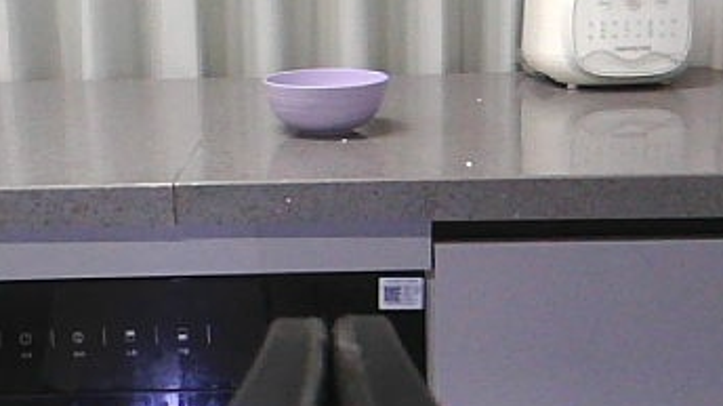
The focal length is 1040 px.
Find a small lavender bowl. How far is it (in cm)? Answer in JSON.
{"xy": [318, 102], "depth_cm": 105.0}
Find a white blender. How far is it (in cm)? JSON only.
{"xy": [608, 17], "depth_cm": 129.7}
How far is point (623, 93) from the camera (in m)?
1.304
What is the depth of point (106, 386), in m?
0.955
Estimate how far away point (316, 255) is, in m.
0.929
